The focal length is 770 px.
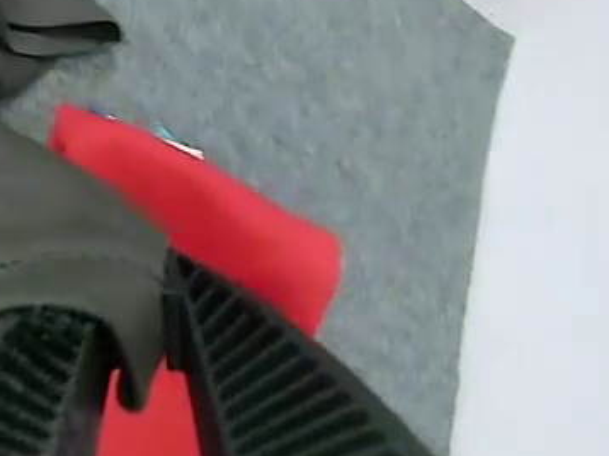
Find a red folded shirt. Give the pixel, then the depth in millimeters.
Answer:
[245,240], 346 millimeters

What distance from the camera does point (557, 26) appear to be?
65.3 cm

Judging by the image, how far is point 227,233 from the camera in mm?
344

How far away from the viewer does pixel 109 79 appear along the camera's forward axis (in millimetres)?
405

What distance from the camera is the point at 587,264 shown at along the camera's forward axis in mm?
566

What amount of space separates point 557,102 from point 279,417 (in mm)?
578

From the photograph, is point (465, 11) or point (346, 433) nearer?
point (346, 433)

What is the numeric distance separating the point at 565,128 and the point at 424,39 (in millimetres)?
126

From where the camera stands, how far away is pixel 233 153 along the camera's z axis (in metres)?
0.463

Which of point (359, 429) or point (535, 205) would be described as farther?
point (535, 205)

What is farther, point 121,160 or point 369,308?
point 369,308

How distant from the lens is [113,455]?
318 millimetres

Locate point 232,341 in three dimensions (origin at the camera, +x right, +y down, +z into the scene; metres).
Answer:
(-0.011, 0.016, 0.113)

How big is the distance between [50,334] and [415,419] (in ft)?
1.573

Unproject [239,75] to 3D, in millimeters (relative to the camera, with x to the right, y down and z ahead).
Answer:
(-40, -94, 471)

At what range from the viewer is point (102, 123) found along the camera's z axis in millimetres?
326

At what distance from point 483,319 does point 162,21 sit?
0.332 m

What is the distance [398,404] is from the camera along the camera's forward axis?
1.811 ft
